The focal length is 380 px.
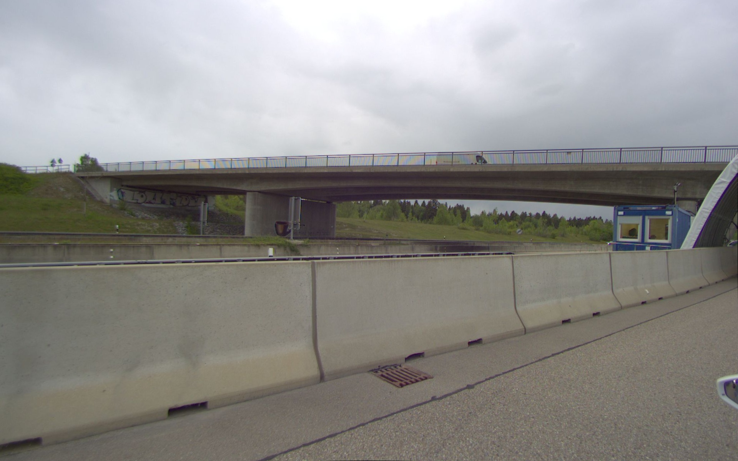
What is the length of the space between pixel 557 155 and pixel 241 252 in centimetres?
2467

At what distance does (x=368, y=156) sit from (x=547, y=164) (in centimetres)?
1599

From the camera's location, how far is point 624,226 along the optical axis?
66.6 ft

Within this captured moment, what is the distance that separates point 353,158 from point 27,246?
1009 inches

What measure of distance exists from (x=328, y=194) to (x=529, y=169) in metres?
23.8

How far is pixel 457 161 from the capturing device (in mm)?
37693

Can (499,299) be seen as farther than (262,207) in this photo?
No

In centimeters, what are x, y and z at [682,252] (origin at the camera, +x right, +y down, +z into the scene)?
(920, 53, 1119)

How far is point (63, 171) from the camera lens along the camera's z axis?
54.9 metres

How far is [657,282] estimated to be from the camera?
31.5ft

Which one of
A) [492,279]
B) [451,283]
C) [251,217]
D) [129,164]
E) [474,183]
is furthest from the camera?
[129,164]

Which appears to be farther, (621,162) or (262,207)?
(262,207)

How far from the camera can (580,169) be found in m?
29.1

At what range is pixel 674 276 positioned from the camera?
10537mm

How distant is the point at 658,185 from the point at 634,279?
2596cm

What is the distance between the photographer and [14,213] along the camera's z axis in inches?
1415

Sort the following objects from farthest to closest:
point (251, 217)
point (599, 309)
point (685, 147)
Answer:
1. point (251, 217)
2. point (685, 147)
3. point (599, 309)

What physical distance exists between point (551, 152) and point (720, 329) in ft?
86.9

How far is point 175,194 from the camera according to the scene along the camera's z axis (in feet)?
192

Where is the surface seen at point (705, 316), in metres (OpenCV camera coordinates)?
(6.37, 1.53, 7.22)

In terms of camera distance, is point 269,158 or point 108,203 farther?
point 108,203

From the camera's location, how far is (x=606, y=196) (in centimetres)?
3469

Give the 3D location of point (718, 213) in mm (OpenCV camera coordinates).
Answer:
(15514, -870, 16911)
